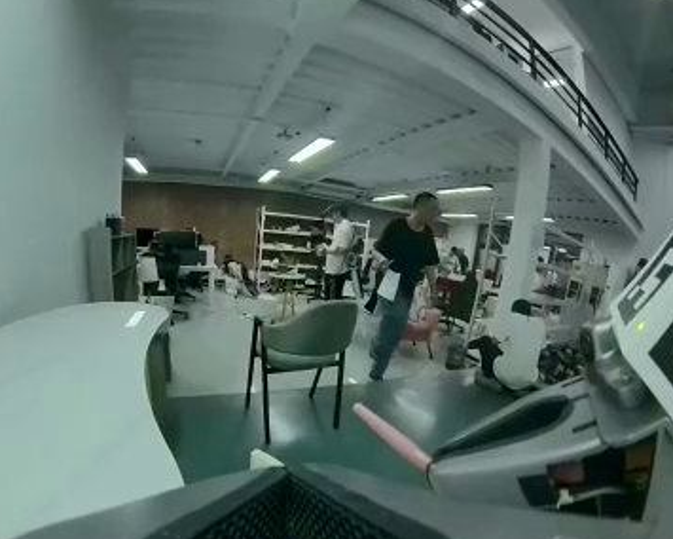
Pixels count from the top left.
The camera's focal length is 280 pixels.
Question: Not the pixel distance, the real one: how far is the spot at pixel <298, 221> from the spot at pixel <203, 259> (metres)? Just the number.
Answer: 1.97

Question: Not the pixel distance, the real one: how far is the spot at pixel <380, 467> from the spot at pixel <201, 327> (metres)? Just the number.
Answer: 2.91

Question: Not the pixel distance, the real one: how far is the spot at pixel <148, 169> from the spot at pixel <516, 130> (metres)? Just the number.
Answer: 5.55

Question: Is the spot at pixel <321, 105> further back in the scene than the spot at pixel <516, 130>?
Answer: yes

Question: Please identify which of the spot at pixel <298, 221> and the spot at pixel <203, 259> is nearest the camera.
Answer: spot at pixel <203, 259>

